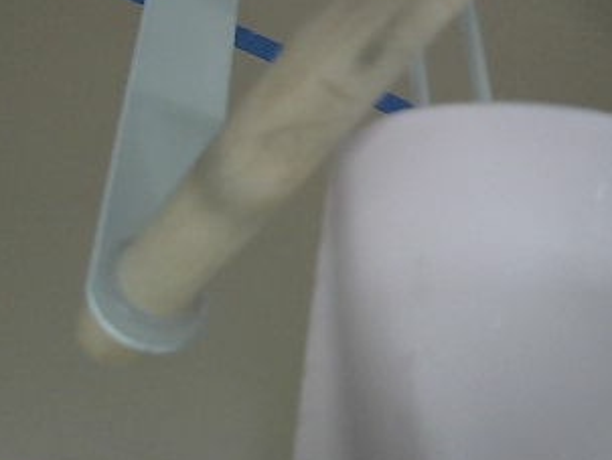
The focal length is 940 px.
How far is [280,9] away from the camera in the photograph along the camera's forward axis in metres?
0.322

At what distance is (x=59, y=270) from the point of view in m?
0.446

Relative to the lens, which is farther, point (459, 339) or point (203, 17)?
point (203, 17)

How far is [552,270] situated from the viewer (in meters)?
0.105

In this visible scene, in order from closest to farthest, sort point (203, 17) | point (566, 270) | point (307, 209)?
point (566, 270) < point (203, 17) < point (307, 209)

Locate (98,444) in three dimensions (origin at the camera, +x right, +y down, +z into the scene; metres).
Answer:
(-0.121, 0.125, 0.586)

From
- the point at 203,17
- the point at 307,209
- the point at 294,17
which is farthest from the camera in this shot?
the point at 307,209

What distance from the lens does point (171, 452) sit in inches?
23.46

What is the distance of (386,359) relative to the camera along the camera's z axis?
113 mm

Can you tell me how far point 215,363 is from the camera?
1.682 ft

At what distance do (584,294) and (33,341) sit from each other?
428mm

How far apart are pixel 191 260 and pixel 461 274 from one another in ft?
0.156

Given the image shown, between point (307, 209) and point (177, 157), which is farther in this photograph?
point (307, 209)

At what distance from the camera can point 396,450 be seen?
4.38 inches

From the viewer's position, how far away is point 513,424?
0.344ft

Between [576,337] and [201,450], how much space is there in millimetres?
512

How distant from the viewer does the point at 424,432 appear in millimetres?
109

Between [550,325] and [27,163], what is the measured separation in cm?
31.8

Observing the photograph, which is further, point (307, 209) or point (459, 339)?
point (307, 209)

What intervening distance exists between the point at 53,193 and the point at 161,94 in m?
0.233

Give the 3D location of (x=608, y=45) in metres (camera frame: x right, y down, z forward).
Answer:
(0.112, -0.068, 0.333)

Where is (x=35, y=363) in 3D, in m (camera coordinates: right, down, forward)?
(-0.138, 0.068, 0.512)

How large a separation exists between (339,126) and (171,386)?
0.431 metres
